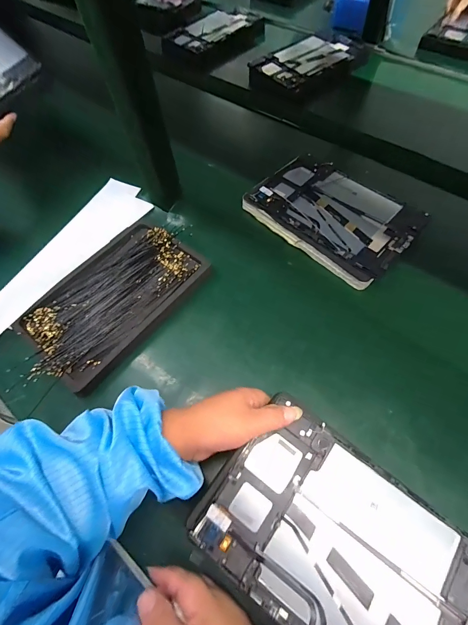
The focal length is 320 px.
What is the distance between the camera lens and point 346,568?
10.74 inches

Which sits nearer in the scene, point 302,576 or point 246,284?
point 302,576

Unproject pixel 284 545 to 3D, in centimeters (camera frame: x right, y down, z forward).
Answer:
(4.4, 20.2, 27.7)

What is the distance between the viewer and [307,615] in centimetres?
25.9

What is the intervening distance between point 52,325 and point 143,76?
328 millimetres

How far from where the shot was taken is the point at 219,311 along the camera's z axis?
443 mm

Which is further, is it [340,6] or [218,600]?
[340,6]

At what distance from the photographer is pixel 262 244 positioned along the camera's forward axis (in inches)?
19.76

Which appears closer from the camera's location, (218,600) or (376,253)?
(218,600)

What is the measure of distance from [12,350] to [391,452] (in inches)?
18.71

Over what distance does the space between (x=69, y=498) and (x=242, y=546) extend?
150 mm

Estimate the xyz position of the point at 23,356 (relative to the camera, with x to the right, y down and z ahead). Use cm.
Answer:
(-26.7, 5.5, 40.6)

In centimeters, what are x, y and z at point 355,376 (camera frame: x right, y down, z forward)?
(15.1, 8.0, 39.5)

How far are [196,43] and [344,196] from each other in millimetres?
581

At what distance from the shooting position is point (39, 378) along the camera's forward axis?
38.8 cm

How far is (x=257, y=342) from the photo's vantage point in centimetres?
42.4

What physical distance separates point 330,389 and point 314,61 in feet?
2.418

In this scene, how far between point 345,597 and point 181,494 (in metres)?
0.160

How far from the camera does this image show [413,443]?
0.353 m

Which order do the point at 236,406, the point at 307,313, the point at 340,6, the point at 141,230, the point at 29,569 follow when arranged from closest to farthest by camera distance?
the point at 29,569 → the point at 236,406 → the point at 307,313 → the point at 141,230 → the point at 340,6

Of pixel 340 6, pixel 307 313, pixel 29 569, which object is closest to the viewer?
pixel 29 569

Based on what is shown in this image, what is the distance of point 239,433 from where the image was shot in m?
0.304

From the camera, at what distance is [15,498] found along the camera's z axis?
0.793 ft
